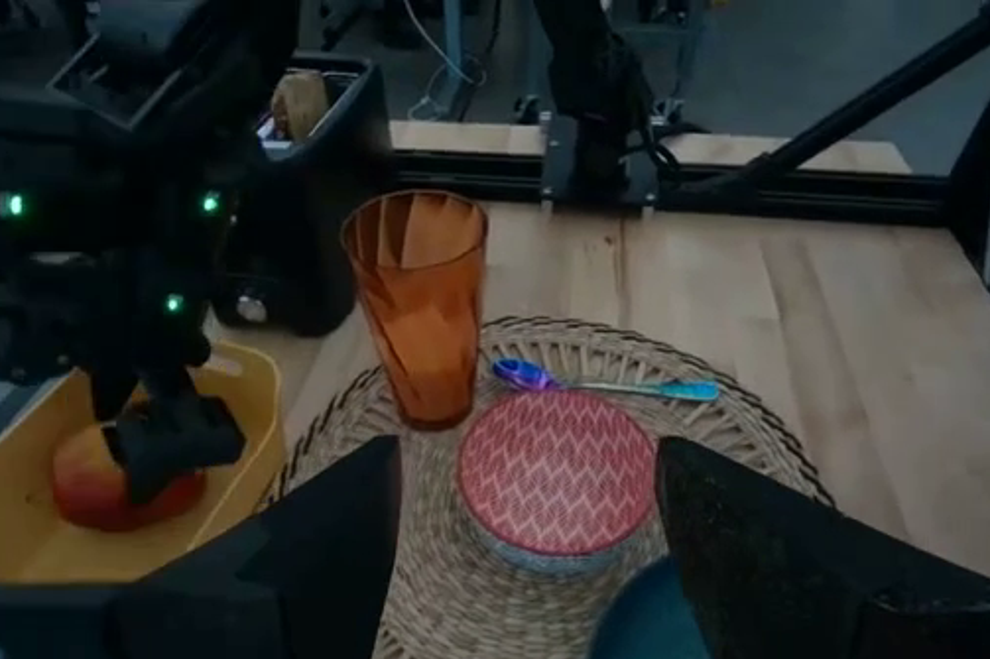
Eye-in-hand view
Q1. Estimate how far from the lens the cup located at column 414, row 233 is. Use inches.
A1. 17.2 in.

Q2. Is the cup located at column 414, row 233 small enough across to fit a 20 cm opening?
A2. Yes.

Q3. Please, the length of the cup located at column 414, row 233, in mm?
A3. 170 mm.

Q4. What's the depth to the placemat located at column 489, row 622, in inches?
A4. 14.8 in.

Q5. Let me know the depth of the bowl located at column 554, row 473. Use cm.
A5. 38.3 cm.

